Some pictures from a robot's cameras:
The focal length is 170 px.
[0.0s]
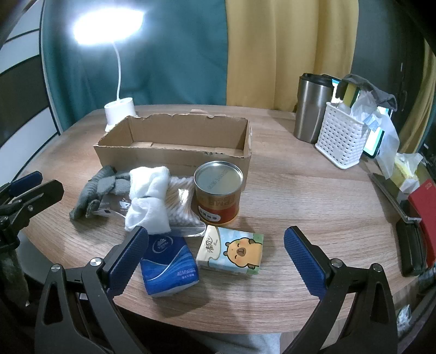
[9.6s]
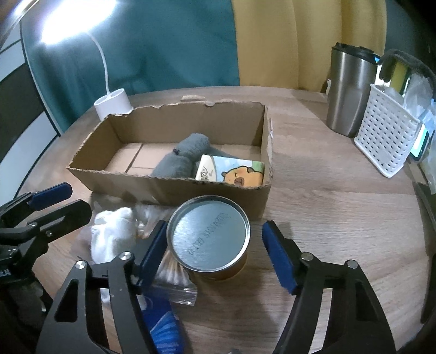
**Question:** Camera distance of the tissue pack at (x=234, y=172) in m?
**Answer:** approx. 0.157 metres

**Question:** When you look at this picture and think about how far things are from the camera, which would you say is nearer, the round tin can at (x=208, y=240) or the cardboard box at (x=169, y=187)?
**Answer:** the round tin can

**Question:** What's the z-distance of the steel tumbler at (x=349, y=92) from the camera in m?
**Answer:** approx. 0.177 metres

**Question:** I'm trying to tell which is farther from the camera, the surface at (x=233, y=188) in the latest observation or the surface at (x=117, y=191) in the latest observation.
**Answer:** the surface at (x=117, y=191) in the latest observation

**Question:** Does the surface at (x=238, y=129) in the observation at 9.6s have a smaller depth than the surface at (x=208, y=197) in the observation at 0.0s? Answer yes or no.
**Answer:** no

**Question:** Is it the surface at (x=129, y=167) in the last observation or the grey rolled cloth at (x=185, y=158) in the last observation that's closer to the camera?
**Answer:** the grey rolled cloth at (x=185, y=158) in the last observation

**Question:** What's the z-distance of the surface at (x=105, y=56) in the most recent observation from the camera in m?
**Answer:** approx. 0.350 metres

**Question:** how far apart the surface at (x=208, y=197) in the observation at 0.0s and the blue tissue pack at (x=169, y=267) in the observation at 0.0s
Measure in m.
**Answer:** approx. 0.084 metres

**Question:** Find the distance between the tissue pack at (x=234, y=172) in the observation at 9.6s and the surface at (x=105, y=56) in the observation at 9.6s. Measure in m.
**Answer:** approx. 0.585 metres

